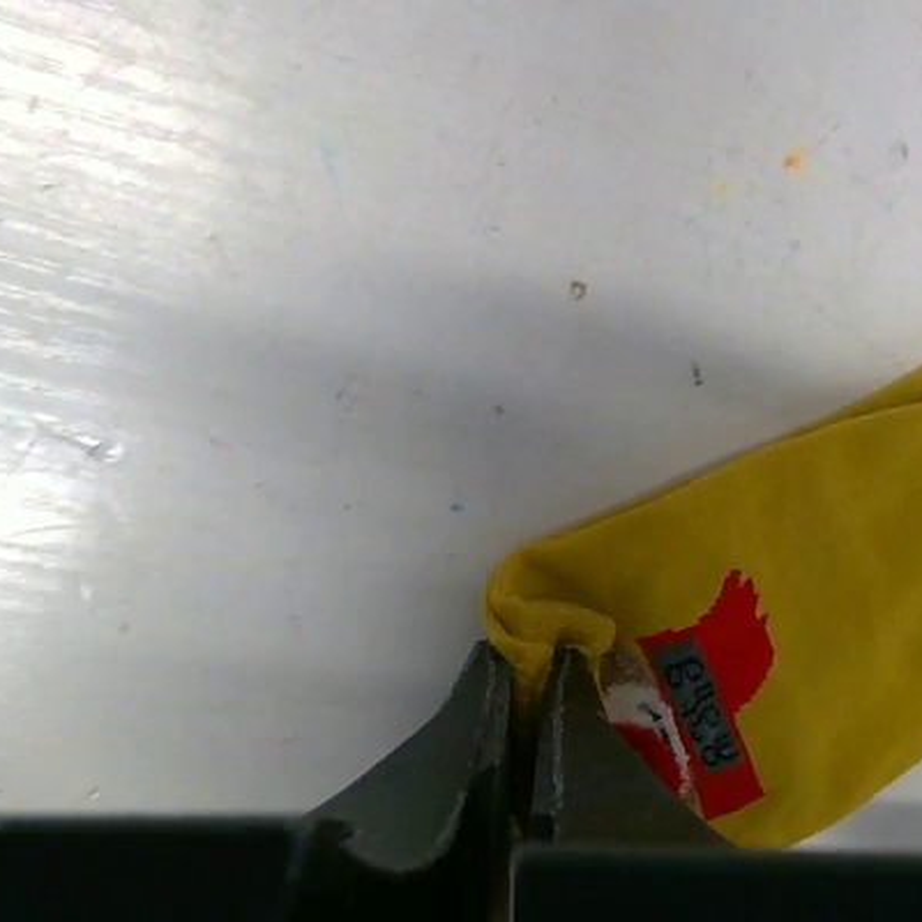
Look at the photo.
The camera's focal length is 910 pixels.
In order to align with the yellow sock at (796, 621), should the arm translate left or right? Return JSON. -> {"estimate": "right"}
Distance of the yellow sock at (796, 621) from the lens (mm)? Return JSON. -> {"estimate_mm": 172}
